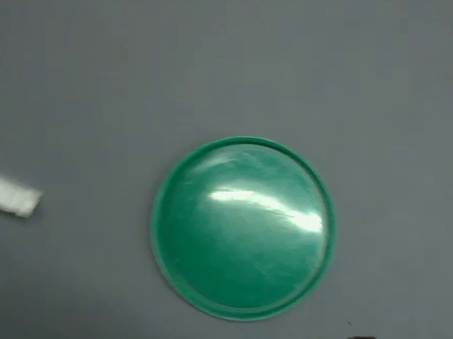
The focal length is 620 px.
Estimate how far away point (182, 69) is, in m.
0.30
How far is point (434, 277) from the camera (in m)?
0.31
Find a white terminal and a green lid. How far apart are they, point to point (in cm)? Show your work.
White terminal: at (7, 196), depth ≈ 28.8 cm
Green lid: at (243, 228), depth ≈ 30.0 cm
Gap in the image plane ≈ 10.6 cm
Depth gap = 30.0 - 28.8 = 1.2 cm
Straight-line distance = sqrt(gap in the image plane^2 + depth gap^2) = sqrt(10.6^2 + 1.2^2) = 10.7 cm
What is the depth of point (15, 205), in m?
0.29
